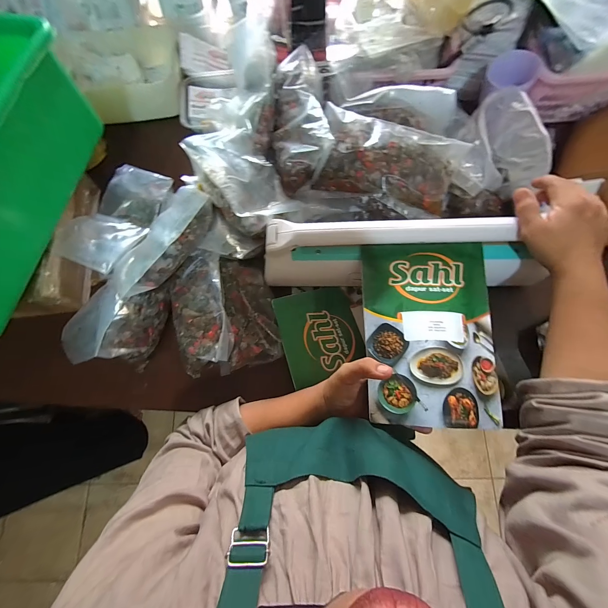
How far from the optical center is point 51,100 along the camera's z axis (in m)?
0.326

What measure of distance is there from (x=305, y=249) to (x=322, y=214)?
0.260 ft

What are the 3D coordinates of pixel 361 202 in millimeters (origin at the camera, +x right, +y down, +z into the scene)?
(86, -152, 407)

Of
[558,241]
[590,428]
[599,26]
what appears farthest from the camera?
[599,26]

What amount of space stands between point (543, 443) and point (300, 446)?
0.244 metres

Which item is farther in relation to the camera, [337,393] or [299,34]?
[299,34]

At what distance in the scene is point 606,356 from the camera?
0.899 feet

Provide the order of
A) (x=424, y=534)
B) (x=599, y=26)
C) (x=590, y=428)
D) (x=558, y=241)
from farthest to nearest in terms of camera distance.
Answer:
(x=599, y=26)
(x=558, y=241)
(x=590, y=428)
(x=424, y=534)

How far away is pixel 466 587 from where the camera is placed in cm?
18.1

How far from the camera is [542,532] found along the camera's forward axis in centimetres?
22.1

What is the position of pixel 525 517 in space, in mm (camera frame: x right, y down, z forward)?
(194, 186, 238)

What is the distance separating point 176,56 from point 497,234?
628 millimetres

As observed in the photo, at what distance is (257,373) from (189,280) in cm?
20.8

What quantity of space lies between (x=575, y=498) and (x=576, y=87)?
1.899ft

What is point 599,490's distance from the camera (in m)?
0.221

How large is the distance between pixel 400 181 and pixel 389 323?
191 mm

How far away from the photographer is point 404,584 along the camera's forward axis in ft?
0.587

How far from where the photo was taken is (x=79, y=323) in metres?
0.364

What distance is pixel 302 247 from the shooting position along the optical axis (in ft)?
1.204

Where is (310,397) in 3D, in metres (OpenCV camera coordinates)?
(0.008, 0.113, 0.331)

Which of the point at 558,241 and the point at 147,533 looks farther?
the point at 558,241

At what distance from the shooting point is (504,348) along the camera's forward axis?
1.494 ft

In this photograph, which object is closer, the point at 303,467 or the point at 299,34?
the point at 303,467
